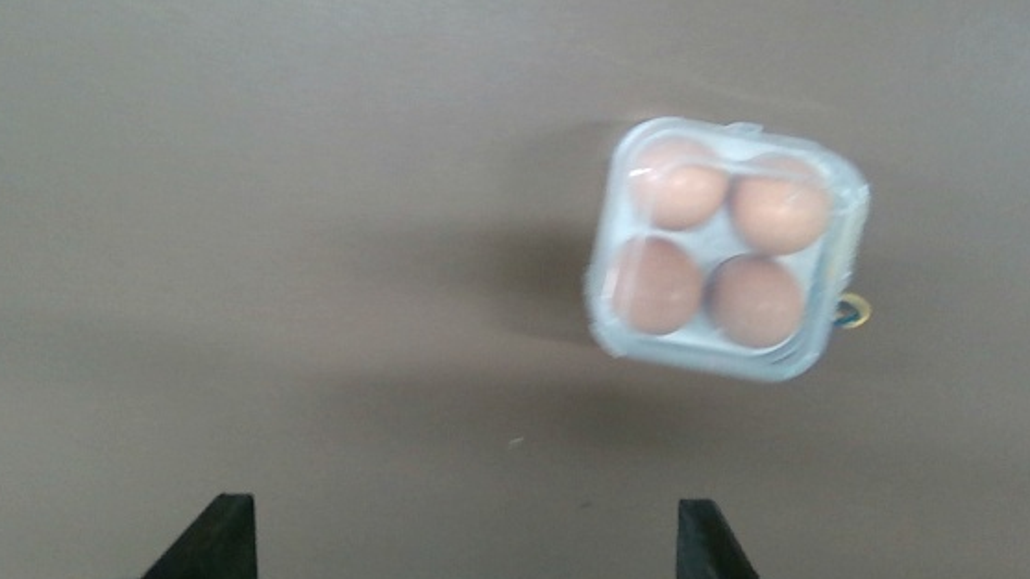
### I'm curious how wide the small orange-brown egg located at (759, 302) is. In millimetres, please.
around 40 mm

### I'd like the distance from the camera to the small orange-brown egg located at (759, 302). In millimetres, please.
around 303 mm

